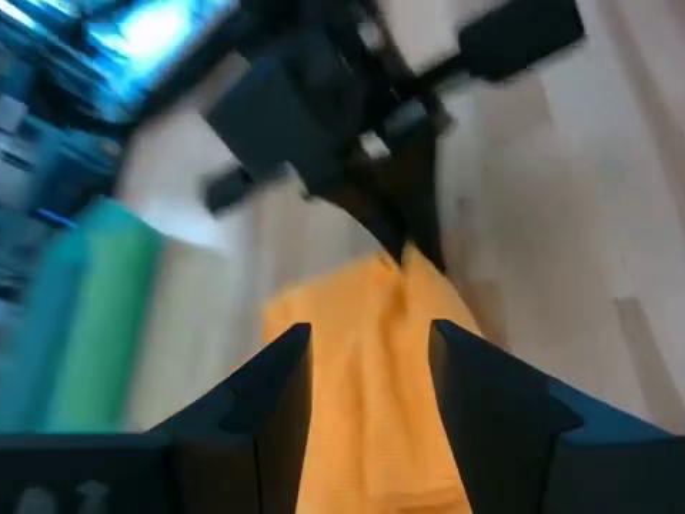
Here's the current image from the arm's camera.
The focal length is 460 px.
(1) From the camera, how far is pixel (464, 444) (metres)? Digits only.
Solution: 0.086
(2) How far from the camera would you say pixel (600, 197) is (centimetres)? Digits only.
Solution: 20.5
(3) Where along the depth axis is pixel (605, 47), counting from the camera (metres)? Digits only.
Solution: 0.233
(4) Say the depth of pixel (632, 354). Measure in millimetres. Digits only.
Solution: 173
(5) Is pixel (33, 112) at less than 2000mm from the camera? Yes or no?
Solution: no
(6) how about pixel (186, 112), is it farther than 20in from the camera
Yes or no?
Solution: yes
